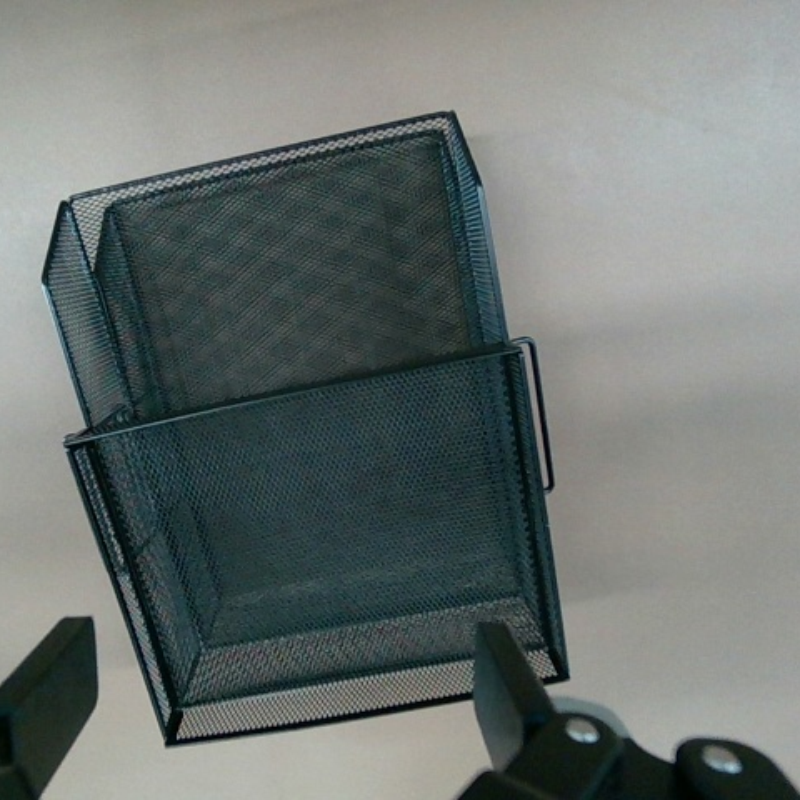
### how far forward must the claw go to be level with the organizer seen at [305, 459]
Looks like 33.4 cm.

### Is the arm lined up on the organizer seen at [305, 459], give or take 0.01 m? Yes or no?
no

